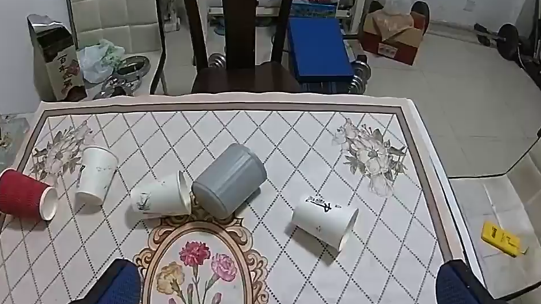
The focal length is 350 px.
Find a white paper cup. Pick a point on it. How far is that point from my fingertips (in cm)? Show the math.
Where the fingertips would meet: at (292, 256), depth: about 12.9 cm
White paper cup: at (330, 222), depth: about 51.9 cm
Ahead = object depth - fingertip depth = 51.9 - 12.9 = 39.0 cm
Right of the fingertips: about 6.1 cm
Down from the fingertips: about 5.8 cm
Distance = sqrt(ahead^2 + right^2 + down^2) = sqrt(39.0^2 + 6.1^2 + 5.8^2) = 39.9 cm
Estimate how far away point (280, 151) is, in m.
0.678
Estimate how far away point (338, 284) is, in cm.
51.8
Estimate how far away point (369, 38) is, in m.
2.168
